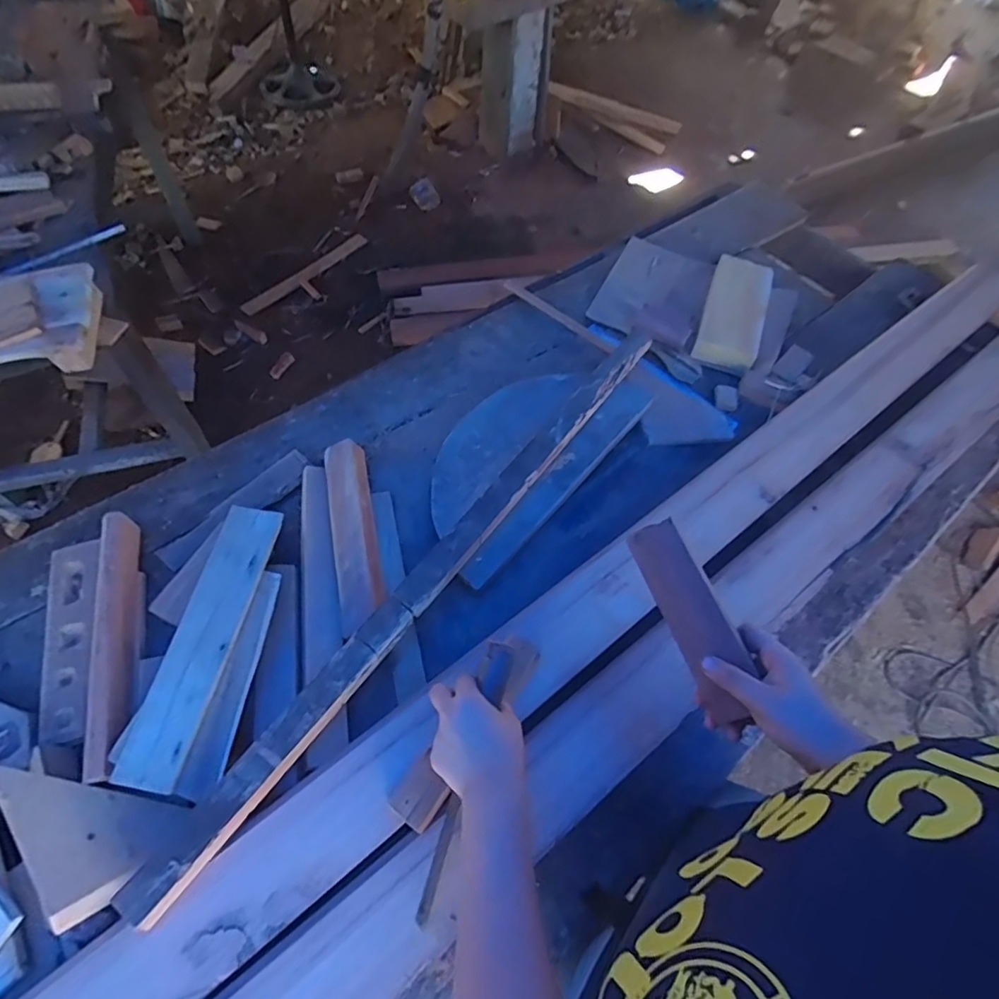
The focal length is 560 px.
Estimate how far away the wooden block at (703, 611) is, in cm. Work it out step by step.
Endpoints: (654, 523), (747, 725)
Real size ~ 20.4 cm
Apparent size = sqrt((747 - 654)**2 + (725 - 523)**2) = 222 px
Distance from the camera = focal length * real size / apparent size = 560 * 20.4 / 222 = 51.5 cm
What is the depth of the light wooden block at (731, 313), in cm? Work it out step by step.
Endpoints: (751, 260), (720, 368)
Real size ~ 20.9 cm
Apparent size = sqrt((751 - 720)**2 + (368 - 260)**2) = 112 px
Distance from the camera = focal length * real size / apparent size = 560 * 20.9 / 112 = 104.5 cm
